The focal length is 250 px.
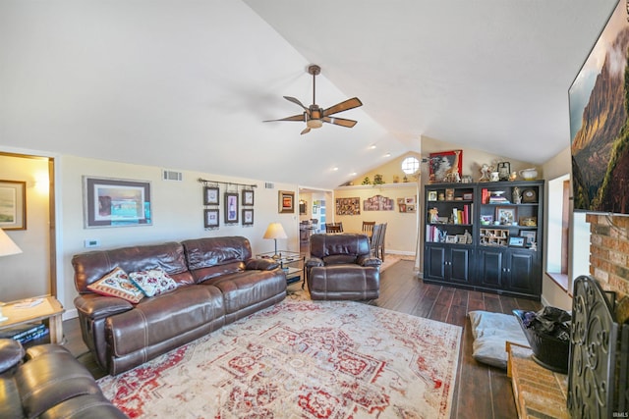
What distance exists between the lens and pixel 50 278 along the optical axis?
3.51 m

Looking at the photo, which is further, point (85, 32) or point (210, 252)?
point (210, 252)

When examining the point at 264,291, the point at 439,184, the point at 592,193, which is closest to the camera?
the point at 592,193

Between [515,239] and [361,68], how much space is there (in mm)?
3696

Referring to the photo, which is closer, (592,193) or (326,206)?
(592,193)

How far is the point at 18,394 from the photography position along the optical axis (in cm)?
126

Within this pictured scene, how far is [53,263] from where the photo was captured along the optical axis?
3297 mm

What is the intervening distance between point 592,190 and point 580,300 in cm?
57

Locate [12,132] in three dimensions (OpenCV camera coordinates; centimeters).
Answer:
(-318, -81, 268)

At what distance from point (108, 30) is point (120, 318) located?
7.79 feet

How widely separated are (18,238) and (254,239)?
3.63 meters

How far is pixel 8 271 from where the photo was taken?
11.4ft

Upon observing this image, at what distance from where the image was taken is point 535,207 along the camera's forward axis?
4.10m

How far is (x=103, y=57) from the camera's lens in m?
2.24

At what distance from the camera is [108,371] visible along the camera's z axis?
218cm

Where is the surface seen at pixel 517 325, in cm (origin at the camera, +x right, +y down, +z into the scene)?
(230, 131, 288)

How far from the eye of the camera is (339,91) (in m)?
3.72

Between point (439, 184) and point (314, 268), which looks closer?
point (314, 268)

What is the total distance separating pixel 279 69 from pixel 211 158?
86.2 inches

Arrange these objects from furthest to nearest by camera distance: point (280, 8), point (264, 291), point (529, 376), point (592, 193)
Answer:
point (264, 291) > point (280, 8) > point (529, 376) > point (592, 193)

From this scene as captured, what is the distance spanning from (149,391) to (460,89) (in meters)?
3.66

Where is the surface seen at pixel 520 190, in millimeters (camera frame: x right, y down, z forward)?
(3389, -307, 4191)

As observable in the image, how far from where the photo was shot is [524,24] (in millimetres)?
1380
